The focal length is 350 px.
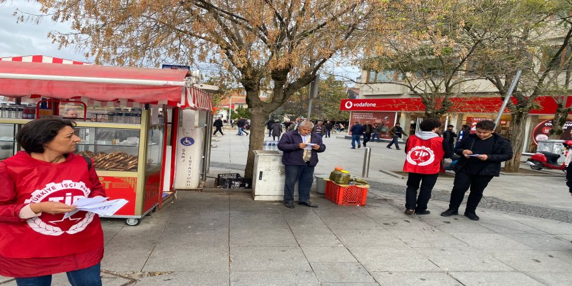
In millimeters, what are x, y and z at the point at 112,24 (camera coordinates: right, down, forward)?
(-3445, -2350, 6957)

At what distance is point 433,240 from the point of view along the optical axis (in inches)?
185

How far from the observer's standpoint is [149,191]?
4.93 meters

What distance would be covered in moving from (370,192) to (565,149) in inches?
373

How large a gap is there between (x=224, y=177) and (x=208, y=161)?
1331mm

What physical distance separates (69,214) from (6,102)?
5.90 metres

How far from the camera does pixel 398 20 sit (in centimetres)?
688

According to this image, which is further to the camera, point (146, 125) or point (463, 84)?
point (463, 84)

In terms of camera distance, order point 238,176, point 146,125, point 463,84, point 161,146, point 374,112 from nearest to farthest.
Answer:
point 146,125 → point 161,146 → point 238,176 → point 463,84 → point 374,112

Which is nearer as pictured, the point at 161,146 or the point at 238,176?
the point at 161,146

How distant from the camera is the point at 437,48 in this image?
7645 mm

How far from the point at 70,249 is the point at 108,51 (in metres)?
6.52

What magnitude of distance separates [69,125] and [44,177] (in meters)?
0.33

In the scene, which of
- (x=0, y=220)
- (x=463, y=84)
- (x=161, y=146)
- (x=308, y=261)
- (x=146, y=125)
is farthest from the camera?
(x=463, y=84)

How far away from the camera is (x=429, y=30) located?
7.54 m

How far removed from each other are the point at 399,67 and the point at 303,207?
7.28 meters

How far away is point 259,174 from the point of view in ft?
20.8

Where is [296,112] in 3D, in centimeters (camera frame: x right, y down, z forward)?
(133, -409, 4647)

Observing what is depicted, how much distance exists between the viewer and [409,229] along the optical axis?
5113 millimetres

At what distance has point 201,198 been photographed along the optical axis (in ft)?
20.9

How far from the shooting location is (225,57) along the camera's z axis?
6.89 m

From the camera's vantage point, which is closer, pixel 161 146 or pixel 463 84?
pixel 161 146

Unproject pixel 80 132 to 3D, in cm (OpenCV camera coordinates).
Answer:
(-269, -13, 459)
